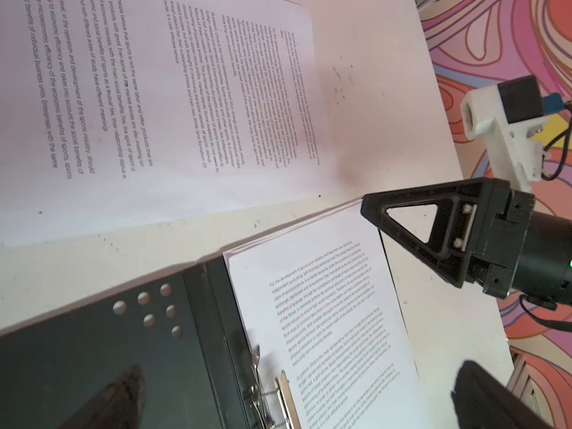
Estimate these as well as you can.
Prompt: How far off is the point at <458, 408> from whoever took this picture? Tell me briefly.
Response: 0.092 meters.

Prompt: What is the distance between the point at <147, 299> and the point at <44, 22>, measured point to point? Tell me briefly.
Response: Looks like 0.192 meters.

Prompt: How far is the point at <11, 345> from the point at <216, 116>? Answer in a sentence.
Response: I get 0.205 meters.

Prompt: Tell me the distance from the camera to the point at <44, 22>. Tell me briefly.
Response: About 0.217 meters from the camera.

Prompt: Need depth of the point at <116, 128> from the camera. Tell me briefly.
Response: About 0.233 meters.

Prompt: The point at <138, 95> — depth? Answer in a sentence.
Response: I'd estimate 0.247 meters.

